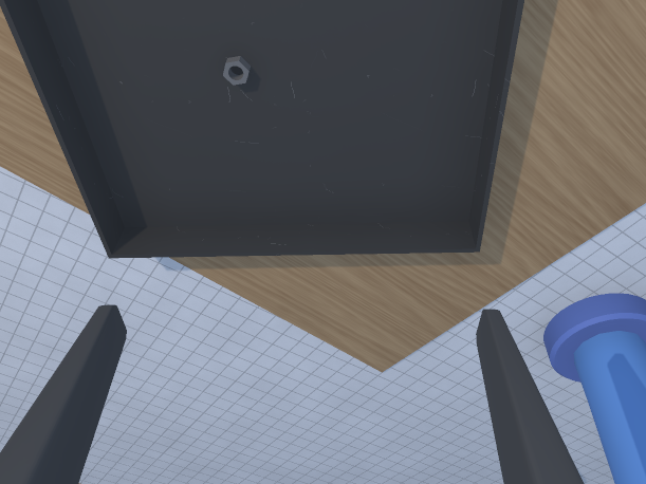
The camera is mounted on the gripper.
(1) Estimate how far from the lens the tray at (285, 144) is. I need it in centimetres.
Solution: 33.8
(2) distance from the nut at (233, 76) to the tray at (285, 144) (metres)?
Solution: 0.052
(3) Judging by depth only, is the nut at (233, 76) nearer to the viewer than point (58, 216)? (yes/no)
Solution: yes
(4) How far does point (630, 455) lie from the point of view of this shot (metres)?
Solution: 0.347
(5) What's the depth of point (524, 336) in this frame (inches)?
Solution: 18.1
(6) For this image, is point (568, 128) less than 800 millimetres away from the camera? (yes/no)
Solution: yes
